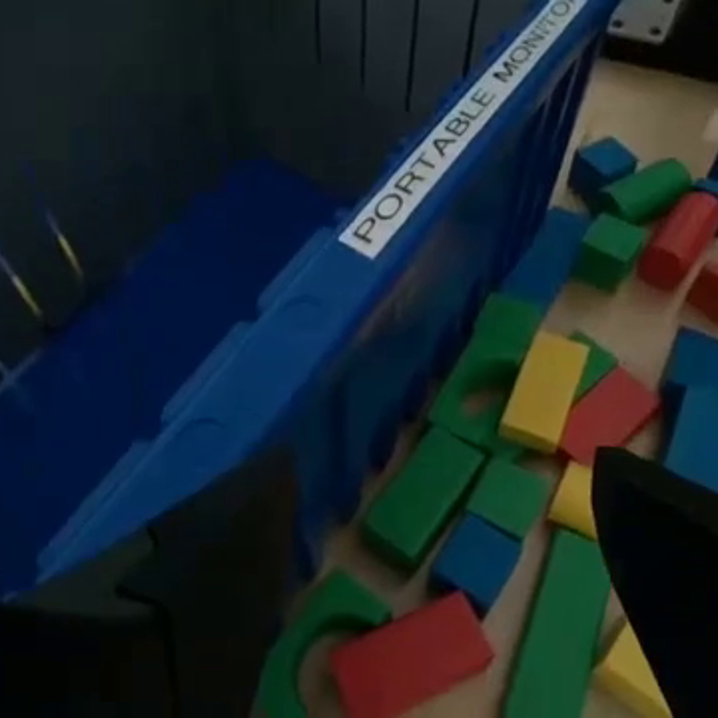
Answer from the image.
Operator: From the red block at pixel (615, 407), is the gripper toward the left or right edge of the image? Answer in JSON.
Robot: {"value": "left"}
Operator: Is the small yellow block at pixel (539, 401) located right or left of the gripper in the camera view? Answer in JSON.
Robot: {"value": "right"}
